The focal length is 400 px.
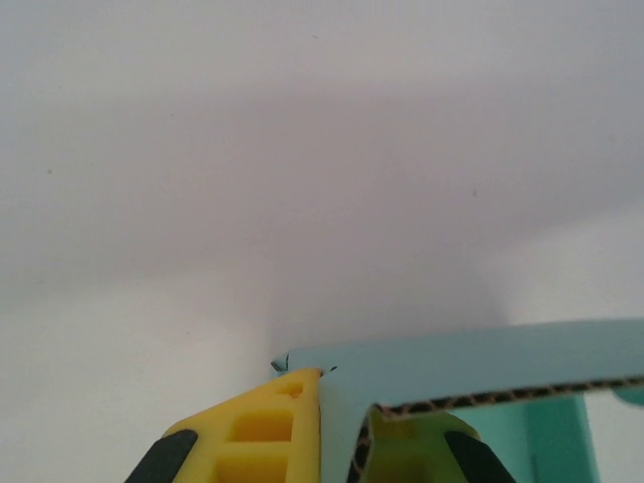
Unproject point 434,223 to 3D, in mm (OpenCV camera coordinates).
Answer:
(76, -12, 259)

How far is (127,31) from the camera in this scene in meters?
0.266

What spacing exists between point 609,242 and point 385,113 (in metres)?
0.182

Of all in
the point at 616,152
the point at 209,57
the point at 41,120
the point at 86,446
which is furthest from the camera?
the point at 616,152

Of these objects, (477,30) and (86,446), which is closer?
(86,446)

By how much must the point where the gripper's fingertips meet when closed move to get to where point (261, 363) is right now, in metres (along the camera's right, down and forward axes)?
(-0.034, 0.033, 0.126)

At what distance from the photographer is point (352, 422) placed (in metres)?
0.071

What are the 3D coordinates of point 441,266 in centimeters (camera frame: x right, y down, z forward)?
(7.8, 1.6, 25.2)

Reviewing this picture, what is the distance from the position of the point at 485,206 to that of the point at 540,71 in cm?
13.4

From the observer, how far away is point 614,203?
0.285 m

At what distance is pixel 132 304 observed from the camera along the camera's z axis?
21.8cm

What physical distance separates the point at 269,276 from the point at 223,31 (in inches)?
7.03

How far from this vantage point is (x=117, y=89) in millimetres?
253

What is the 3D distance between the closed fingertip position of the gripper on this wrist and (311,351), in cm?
13.5

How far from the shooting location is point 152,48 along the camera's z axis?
26.5cm

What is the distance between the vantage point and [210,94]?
262mm

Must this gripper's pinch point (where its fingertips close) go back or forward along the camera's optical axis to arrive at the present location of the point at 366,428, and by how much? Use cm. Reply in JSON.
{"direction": "back", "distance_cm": 2.1}

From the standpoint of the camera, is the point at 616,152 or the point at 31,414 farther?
the point at 616,152

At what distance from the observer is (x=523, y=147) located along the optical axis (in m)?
0.287

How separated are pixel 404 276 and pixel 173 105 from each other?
0.605 ft

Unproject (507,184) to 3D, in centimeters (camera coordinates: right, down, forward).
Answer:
(13.3, -4.0, 27.6)

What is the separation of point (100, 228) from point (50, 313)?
0.170 feet

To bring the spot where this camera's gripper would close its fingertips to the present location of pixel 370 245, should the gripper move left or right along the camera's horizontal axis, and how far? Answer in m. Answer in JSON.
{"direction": "right", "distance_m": 0.031}

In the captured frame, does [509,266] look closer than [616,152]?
Yes

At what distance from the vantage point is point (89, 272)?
219mm

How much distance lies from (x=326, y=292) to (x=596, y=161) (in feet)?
0.755

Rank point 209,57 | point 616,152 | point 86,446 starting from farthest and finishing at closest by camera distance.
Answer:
point 616,152 > point 209,57 > point 86,446
